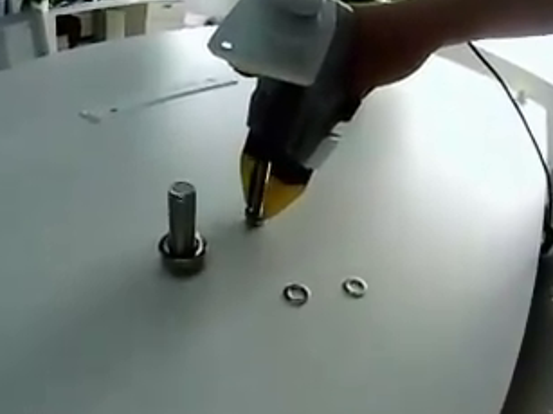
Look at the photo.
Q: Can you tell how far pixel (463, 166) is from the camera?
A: 56.6 centimetres.
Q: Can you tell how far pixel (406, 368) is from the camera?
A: 23.6 centimetres.
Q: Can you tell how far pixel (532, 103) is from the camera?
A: 160.4 centimetres.
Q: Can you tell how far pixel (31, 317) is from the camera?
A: 21.9 centimetres.
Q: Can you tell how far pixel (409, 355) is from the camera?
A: 24.6 centimetres.
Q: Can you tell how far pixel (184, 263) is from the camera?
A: 27.0 centimetres.
